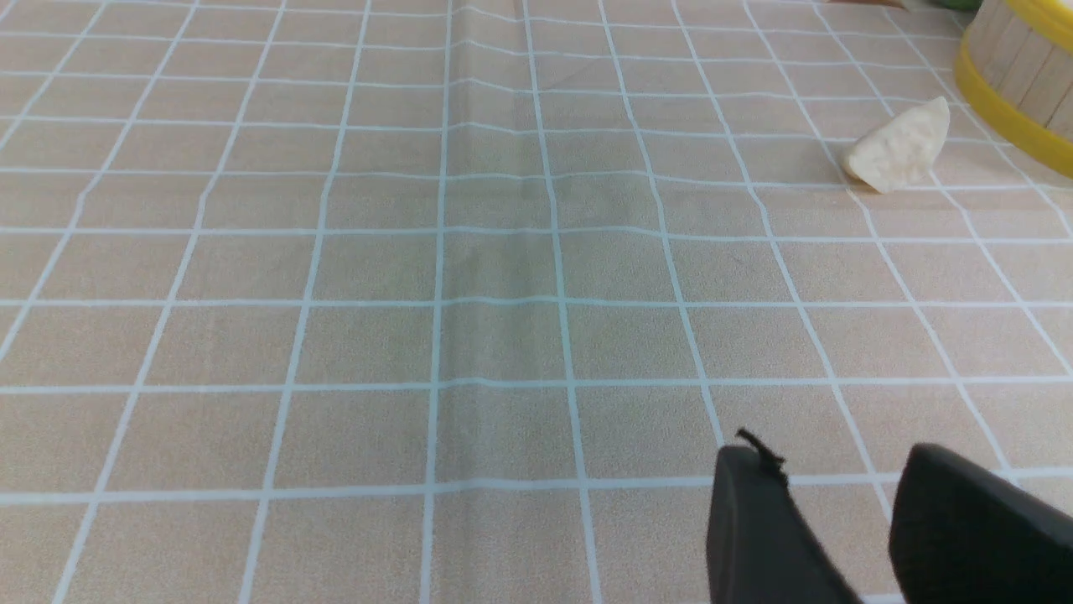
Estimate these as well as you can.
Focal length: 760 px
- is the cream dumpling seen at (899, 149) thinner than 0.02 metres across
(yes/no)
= No
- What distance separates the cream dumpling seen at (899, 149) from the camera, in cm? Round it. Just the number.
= 37
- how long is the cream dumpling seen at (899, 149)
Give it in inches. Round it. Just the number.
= 2
